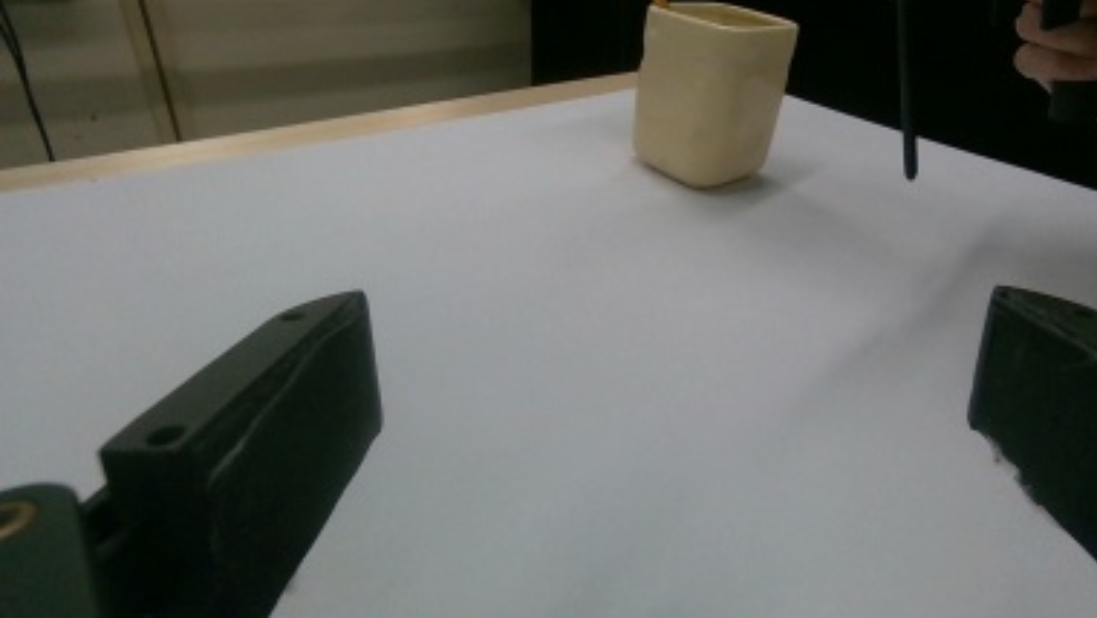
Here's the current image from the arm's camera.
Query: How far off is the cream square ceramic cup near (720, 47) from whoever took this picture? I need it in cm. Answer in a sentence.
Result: In this image, the depth of the cream square ceramic cup near (720, 47) is roughly 38.4 cm.
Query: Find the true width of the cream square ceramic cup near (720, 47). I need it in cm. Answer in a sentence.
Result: Width-wise, the cream square ceramic cup near (720, 47) comes in at 9.8 cm.
